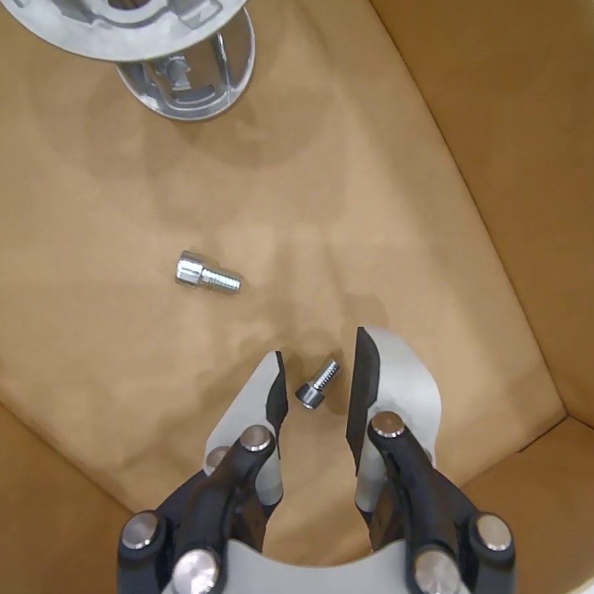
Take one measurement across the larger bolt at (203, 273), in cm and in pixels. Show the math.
Actual size ≈ 2.4 cm
Edges: (176, 265), (241, 285)
Size in pixels = √((241 - 176)² + (285 - 265)²) = 68 px
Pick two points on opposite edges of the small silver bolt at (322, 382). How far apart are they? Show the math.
Actual size ≈ 2.2 cm
Edges: (301, 403), (339, 367)
Size in pixels = √((339 - 301)² + (403 - 367)²) = 52 px
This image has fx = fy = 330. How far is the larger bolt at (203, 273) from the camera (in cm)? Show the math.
Distance = focal length × actual size / size in pixels = 330 × 2.4 / 68 = 11.6 cm
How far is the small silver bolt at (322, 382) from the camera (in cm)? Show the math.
Distance = focal length × actual size / size in pixels = 330 × 2.2 / 52 = 14.0 cm
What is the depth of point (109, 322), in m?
0.124
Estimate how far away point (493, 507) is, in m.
0.154
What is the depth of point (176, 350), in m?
0.132
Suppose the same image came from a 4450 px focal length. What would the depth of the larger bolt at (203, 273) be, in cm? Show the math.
Distance = focal length × actual size / size in pixels = 4450 × 2.4 / 68 = 157.1 cm
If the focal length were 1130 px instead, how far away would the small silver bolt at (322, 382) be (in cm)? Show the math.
Distance = focal length × actual size / size in pixels = 1130 × 2.2 / 52 = 47.8 cm
